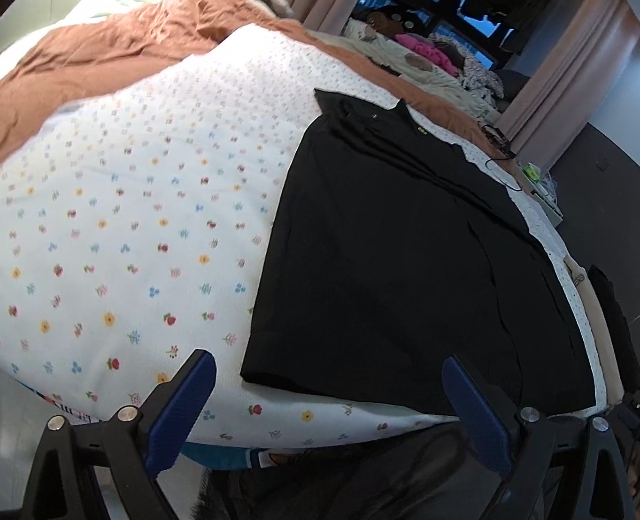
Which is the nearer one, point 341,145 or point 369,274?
point 369,274

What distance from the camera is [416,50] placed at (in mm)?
1387

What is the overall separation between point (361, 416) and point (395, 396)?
2.8 cm

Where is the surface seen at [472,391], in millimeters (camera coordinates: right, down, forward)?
(50, 42, 78)

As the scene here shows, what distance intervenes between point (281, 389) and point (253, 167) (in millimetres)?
208

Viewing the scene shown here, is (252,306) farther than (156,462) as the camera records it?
Yes

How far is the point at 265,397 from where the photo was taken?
0.14 m

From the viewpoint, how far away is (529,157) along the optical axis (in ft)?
4.94

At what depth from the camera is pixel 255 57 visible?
579mm

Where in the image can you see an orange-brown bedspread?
[107,54]

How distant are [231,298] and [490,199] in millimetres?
536

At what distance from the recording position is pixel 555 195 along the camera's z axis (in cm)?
149.3

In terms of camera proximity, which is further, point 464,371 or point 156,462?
point 464,371

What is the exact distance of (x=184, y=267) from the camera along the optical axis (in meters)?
0.17

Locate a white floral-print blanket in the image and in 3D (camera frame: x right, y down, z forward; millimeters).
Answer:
(117, 218), at (-144, -31, 168)

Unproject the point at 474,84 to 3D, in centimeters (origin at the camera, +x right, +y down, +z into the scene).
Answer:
(97.3, -113.2, 140.7)

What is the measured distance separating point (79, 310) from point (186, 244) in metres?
0.09

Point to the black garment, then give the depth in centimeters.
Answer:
(403, 256), 26.0 centimeters

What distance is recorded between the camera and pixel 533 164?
1431 mm

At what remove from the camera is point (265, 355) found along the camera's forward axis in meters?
0.15
